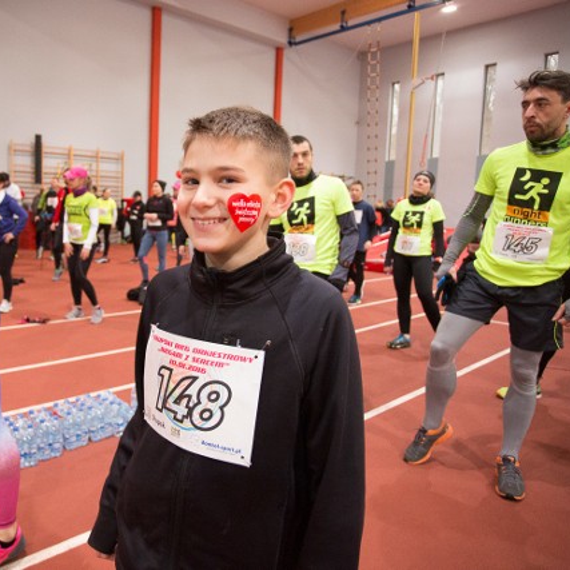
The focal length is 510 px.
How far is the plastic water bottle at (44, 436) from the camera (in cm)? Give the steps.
Edge pixels: (45, 415), (43, 460)
Real size ≈ 28.8 cm
Apparent size = √((45 − 43)² + (460 − 415)²) = 45 px
Depth = focal length × real size ÷ apparent size = 510 × 28.8 ÷ 45 = 326.4 cm
